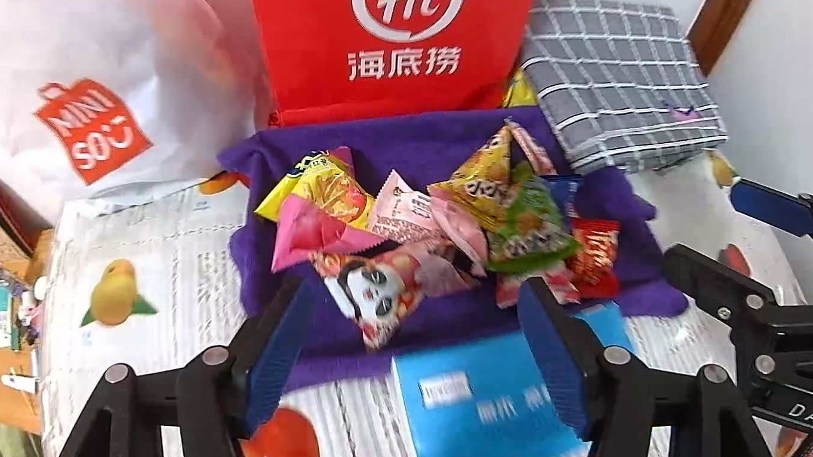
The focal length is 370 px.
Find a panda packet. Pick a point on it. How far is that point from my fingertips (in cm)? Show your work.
Where the fingertips would meet: pixel (415, 283), depth: about 13.1 cm
Panda packet: pixel (377, 291), depth: about 21.2 cm
Forward = object depth - fingertip depth = 21.2 - 13.1 = 8.1 cm
Right of the fingertips: about -2.3 cm
Down from the fingertips: about 2.7 cm
Distance = sqrt(forward^2 + right^2 + down^2) = sqrt(8.1^2 + (-2.3)^2 + 2.7^2) = 8.8 cm
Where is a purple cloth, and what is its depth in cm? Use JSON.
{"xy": [427, 146], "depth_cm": 34.3}
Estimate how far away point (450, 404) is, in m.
0.17
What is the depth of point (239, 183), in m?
0.31
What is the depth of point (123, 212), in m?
0.28
